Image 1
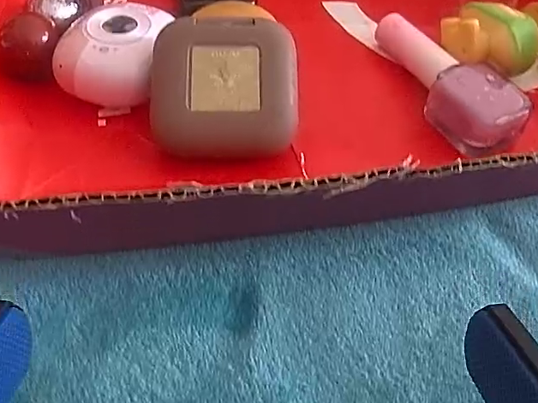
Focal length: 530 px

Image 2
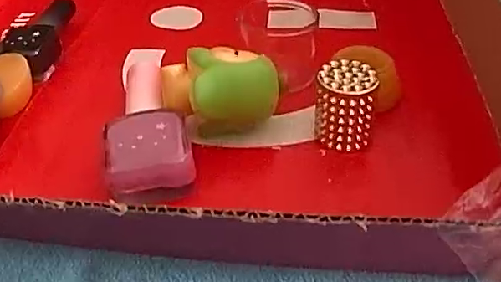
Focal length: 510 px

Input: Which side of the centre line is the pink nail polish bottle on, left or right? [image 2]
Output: Left.
